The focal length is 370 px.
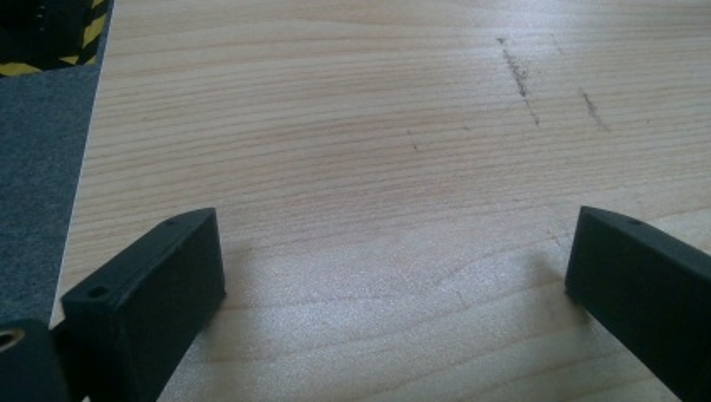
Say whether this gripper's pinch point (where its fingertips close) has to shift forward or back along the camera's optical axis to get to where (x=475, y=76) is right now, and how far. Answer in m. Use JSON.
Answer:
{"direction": "forward", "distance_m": 0.018}

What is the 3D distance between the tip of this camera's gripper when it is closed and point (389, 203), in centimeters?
0.8

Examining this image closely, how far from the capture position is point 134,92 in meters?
0.129

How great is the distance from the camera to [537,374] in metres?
0.087

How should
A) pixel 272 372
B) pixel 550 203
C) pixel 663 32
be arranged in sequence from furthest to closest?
pixel 663 32, pixel 550 203, pixel 272 372

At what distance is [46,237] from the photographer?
755 millimetres

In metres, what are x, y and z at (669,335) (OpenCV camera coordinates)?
(0.055, 0.024, 0.063)

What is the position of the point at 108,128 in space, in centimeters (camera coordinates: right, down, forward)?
(-8.4, -2.5, 12.2)

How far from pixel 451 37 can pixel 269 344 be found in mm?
126

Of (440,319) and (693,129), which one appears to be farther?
(693,129)

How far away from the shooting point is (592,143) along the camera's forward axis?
11.8 centimetres

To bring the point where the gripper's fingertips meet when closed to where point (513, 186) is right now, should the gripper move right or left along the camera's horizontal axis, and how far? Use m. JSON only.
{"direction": "right", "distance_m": 0.038}

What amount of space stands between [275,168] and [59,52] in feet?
4.045

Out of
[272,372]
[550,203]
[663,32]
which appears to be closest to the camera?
[272,372]

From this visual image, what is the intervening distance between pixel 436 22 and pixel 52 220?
3.063 ft

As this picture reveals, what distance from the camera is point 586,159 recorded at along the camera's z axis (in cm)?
11.5

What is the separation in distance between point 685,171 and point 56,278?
0.932 meters

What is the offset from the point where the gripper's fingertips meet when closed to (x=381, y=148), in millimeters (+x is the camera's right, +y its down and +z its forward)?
(-2, -24, 4)

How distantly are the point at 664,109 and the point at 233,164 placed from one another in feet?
0.480

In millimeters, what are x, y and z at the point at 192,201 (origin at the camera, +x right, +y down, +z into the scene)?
(-50, 0, 109)

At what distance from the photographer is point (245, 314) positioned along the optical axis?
3.71 inches

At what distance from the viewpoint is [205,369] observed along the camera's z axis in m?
0.088

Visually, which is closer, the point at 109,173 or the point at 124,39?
the point at 109,173

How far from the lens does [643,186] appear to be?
0.363ft

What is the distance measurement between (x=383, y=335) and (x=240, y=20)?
13.2 centimetres

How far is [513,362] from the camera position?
88 millimetres

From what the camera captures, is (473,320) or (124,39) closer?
(473,320)
